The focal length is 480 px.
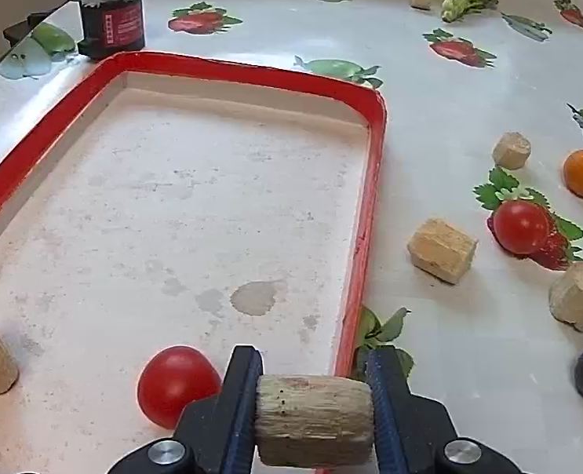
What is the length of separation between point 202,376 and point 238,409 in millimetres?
82

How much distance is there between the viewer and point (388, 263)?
0.253 meters

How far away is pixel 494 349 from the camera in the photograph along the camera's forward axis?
0.219 m

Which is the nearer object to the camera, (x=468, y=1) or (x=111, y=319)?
(x=111, y=319)

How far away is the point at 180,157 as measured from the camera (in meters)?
0.296

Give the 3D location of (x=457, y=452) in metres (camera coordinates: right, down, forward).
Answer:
(0.029, 0.038, 0.077)

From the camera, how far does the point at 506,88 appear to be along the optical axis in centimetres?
41.1

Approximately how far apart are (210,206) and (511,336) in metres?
0.177

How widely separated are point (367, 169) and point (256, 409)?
210 millimetres

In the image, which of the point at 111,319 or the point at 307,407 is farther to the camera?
the point at 111,319

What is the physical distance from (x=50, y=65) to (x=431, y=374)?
0.388m

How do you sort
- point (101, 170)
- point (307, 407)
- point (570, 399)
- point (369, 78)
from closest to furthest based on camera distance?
point (307, 407), point (570, 399), point (101, 170), point (369, 78)

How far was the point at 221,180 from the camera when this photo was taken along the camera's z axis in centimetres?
28.3

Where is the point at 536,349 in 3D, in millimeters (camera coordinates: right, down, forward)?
(124, 58, 220)

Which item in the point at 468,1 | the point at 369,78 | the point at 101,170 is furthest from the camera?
the point at 468,1

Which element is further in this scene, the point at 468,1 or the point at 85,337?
the point at 468,1

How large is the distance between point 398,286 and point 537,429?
102mm

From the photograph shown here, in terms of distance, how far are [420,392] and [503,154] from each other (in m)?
0.195

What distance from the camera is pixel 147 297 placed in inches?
8.81

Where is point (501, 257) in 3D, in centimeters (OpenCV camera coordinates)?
(12.1, 1.2, 26.2)

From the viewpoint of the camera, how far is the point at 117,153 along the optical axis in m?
0.295

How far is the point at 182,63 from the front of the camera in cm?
33.3

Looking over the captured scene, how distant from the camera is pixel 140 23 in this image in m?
0.393
